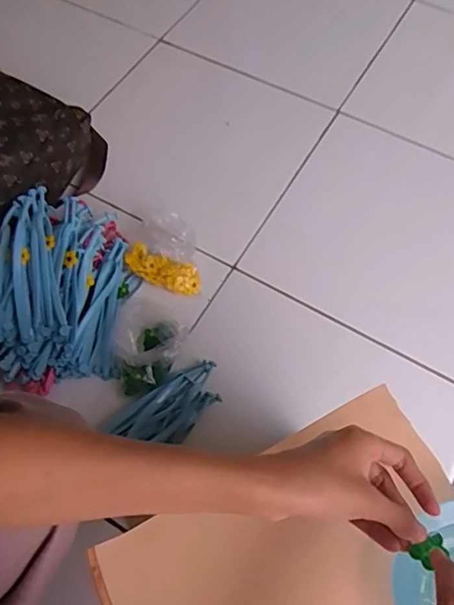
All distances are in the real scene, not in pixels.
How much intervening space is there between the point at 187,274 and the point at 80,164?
10.42 inches

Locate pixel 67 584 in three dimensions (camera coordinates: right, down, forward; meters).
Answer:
(-0.190, 0.336, 0.572)

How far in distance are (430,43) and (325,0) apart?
0.878 feet

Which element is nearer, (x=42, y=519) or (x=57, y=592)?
(x=42, y=519)

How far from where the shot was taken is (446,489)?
412mm

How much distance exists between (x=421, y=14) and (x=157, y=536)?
112.2 centimetres

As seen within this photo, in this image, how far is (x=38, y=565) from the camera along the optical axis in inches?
13.11

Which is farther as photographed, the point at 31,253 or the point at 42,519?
the point at 31,253

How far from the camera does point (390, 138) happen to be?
91.4 centimetres

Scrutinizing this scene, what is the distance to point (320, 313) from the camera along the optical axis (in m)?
0.769

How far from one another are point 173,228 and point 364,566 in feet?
1.681

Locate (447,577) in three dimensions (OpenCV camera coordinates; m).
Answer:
(0.119, 0.151, 0.281)

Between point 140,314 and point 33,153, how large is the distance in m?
0.276

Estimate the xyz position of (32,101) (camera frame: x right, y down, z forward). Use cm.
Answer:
(-28.3, -29.1, 69.9)

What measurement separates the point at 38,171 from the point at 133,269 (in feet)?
0.638

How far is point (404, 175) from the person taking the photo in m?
0.893

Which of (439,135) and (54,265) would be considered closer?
(54,265)

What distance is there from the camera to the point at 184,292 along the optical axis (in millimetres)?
737

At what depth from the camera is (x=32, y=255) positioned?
623 millimetres

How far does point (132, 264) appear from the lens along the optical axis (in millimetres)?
725

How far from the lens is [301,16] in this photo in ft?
3.839

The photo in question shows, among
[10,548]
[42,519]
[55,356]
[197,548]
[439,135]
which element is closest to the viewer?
[42,519]

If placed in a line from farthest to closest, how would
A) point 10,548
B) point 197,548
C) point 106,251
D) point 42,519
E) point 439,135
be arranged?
point 439,135, point 106,251, point 197,548, point 10,548, point 42,519
